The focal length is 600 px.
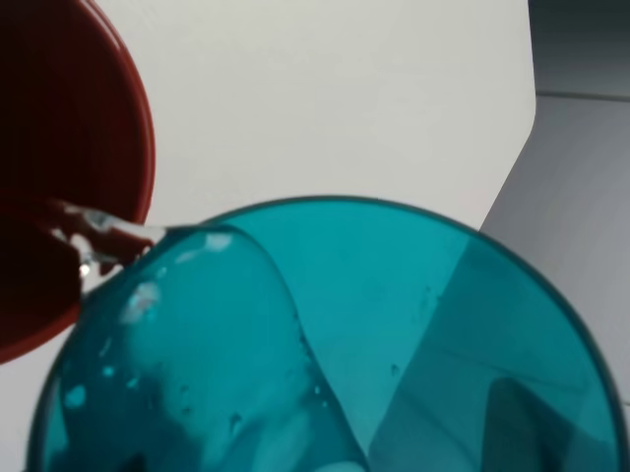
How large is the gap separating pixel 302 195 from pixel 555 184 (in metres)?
0.384

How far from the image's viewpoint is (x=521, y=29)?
488 millimetres

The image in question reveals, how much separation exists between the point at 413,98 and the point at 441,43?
46mm

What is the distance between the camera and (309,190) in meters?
0.316

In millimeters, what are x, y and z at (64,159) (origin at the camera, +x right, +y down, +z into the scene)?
(-64, -20, 154)

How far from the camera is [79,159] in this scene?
0.152 metres

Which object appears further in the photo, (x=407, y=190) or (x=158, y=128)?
(x=407, y=190)

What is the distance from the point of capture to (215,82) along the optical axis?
0.252 m

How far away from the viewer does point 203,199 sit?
259mm

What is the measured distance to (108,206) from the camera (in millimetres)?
142

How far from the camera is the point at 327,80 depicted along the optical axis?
1.015ft

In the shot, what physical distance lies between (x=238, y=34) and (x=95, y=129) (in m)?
0.125

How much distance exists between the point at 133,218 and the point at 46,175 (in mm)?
36

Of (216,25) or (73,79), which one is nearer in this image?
(73,79)

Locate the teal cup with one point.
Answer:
(326, 344)

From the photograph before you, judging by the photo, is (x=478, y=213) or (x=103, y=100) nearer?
(x=103, y=100)

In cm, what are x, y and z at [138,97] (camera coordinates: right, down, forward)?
(-4.2, -3.2, 14.0)

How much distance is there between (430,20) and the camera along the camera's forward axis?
0.377m
